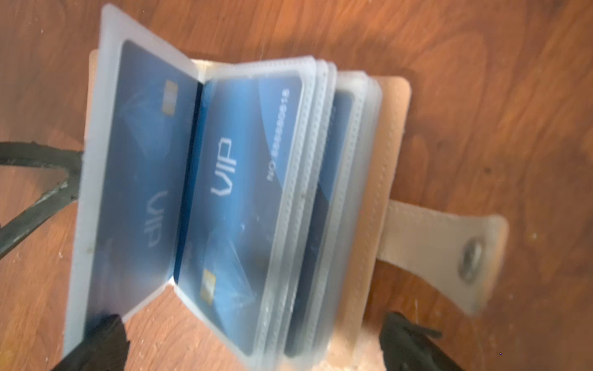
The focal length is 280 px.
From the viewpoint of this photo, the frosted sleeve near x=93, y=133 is 0.065 meters away.
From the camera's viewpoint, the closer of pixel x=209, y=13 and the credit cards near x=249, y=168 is the credit cards near x=249, y=168.
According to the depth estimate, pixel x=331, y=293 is 0.107 meters from the camera.
